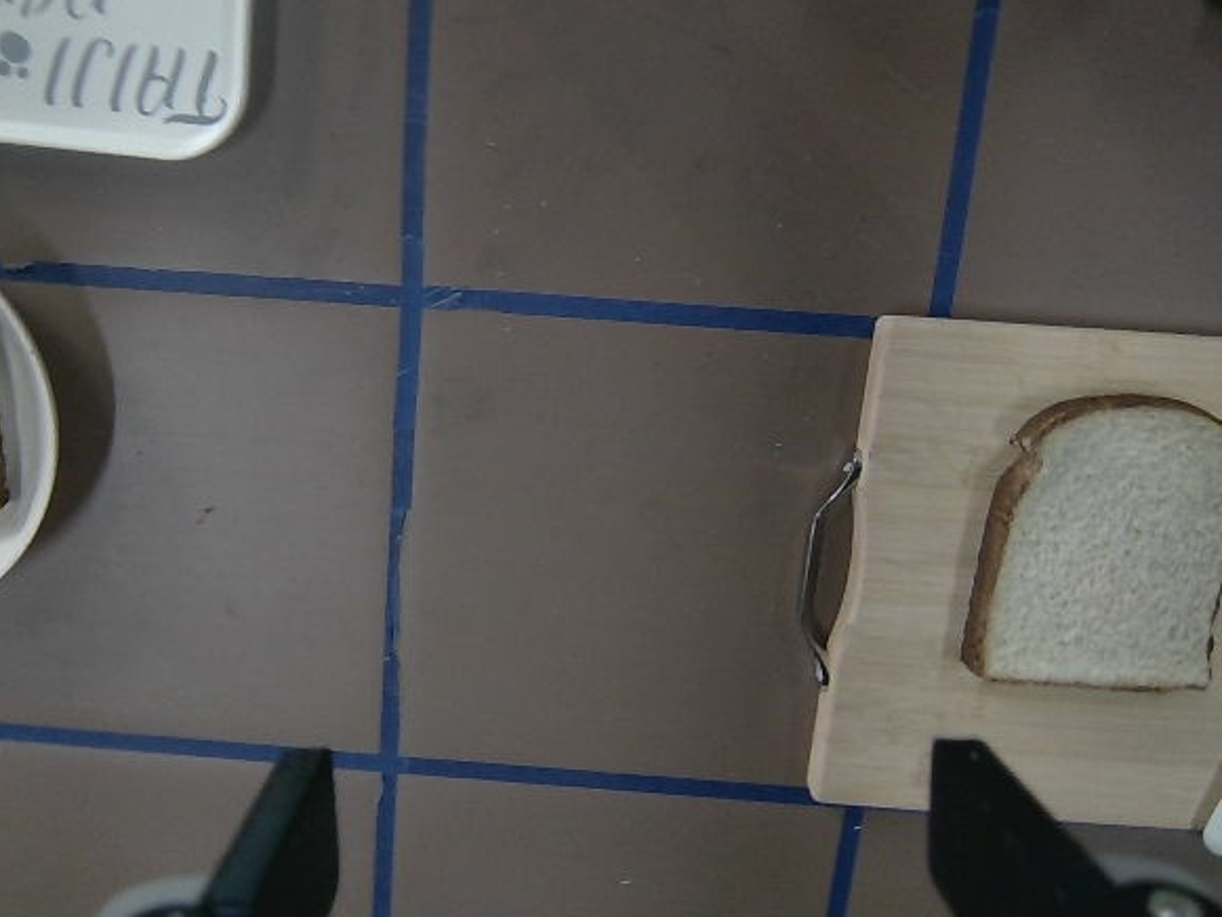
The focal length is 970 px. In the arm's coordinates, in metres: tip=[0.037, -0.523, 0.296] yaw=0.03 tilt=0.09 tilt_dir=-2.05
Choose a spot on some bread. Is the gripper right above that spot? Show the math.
Bread: at (1098, 579)
Going straight down, the gripper lands at: (608, 428)
Gap right in the picture ≈ 0.218 m
Gap up in the picture ≈ -0.068 m
Picture right, in the arm's axes = (cos(yaw), sin(yaw)) = (cos(0.03), sin(0.03)) = (1.000, 0.030)
Picture up, in the arm's axes = (-sin(yaw), cos(yaw)) = (-0.030, 1.000)
Move = gap right × picture right + gap up × picture up = 0.218 × (1.000, 0.030) + (-0.068) × (-0.030, 1.000) = (0.220, -0.061) m
New position = tip + move = (0.037, -0.523) + (0.220, -0.061) = (0.257, -0.584) m
Distance to move = √(0.220² + (-0.061)²) = 0.228 m
Lined up (within 0.02 m)? 0.228 ≥ 0.02, so no
